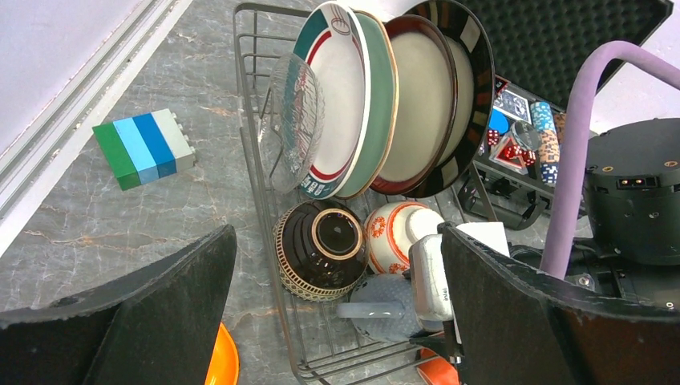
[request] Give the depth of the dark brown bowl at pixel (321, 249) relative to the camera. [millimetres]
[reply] Depth: 324 mm.
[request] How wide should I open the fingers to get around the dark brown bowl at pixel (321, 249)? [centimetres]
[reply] Approximately 8.7 cm.
